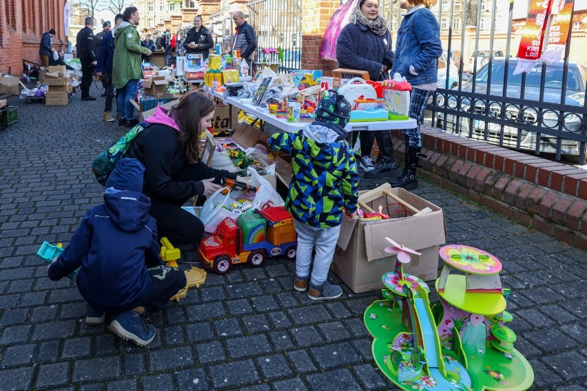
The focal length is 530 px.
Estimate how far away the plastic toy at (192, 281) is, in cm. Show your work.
Opposite edges: (170, 299), (207, 273)
Actual size ≈ 32.4 cm
Size in the image = √((207 − 170)² + (299 − 273)²) = 45 px
Distance from the camera = focal length × actual size / size in the image = 530 × 32.4 / 45 = 381.6 cm
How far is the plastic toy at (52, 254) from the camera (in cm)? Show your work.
Opposite edges: (40, 245), (78, 270)
Actual size ≈ 27.6 cm
Size in the image = √((78 − 40)² + (270 − 245)²) = 45 px
Distance from the camera = focal length × actual size / size in the image = 530 × 27.6 / 45 = 325.1 cm
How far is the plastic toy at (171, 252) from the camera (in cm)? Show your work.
Opposite edges: (167, 238), (167, 265)
Actual size ≈ 19.7 cm
Size in the image = 265 − 238 = 27 px
Distance from the camera = focal length × actual size / size in the image = 530 × 19.7 / 27 = 386.7 cm
